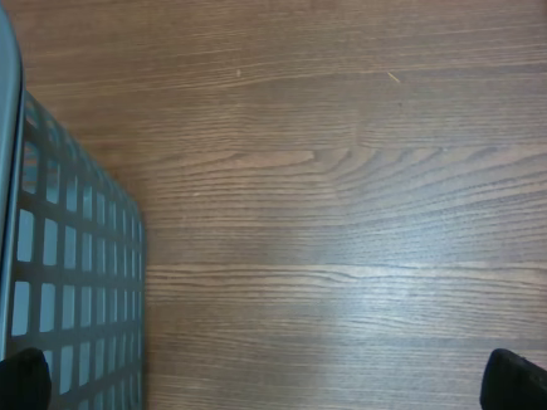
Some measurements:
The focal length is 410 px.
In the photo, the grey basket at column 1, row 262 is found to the left of the gripper.
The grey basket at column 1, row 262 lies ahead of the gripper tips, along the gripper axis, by 6.7 cm.
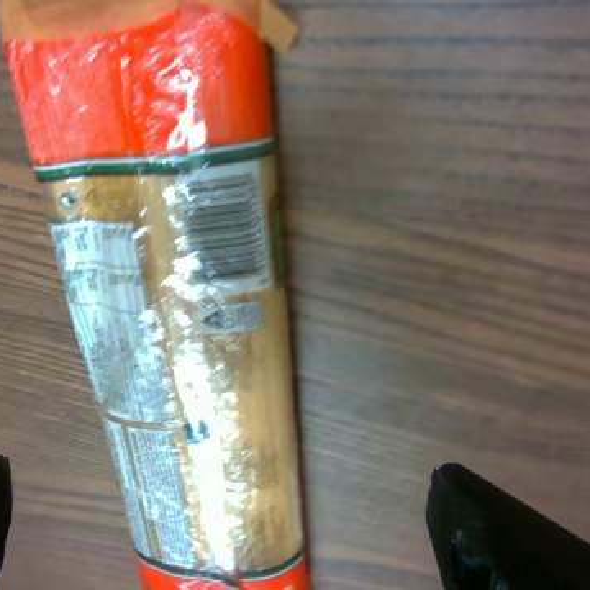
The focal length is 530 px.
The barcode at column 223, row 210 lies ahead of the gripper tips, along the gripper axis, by 9.2 cm.
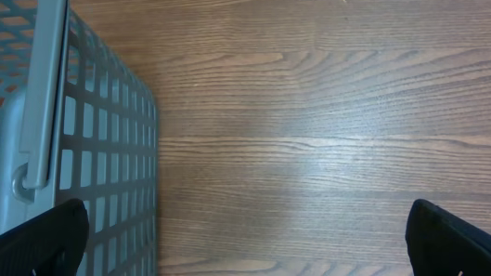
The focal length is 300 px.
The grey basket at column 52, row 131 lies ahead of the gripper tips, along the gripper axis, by 6.9 cm.
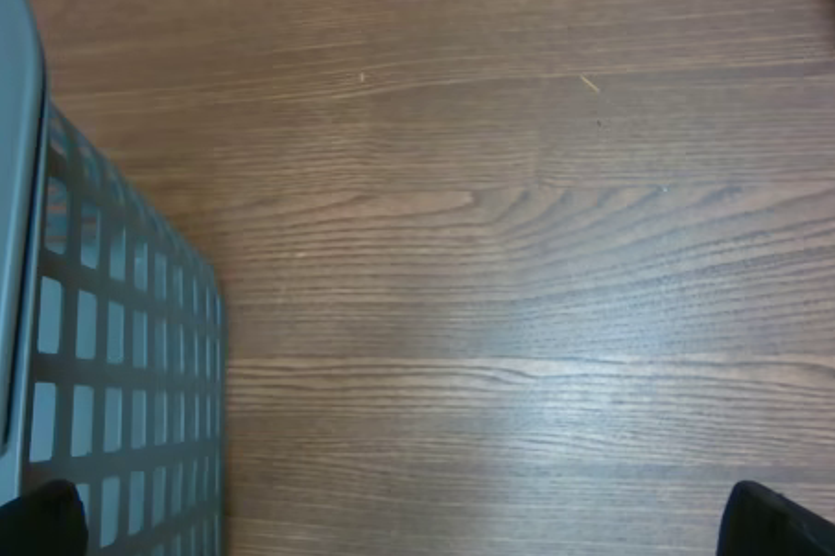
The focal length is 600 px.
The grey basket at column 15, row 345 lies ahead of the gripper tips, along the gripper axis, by 6.8 cm.
